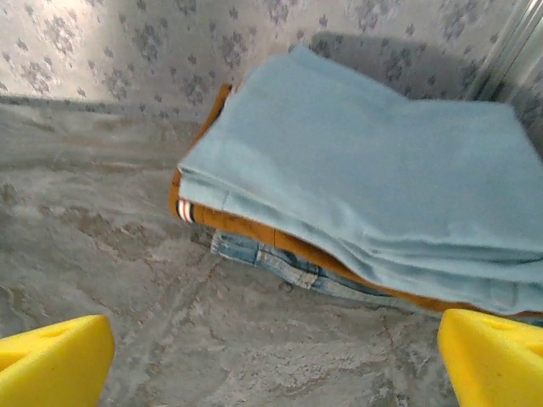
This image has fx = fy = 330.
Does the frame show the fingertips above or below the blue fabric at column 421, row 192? Below.
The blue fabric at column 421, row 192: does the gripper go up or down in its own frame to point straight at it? Down.
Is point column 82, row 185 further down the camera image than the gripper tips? No.
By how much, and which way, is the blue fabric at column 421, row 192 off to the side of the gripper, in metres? 0.129 metres to the right.
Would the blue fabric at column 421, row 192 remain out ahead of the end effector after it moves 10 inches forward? No.
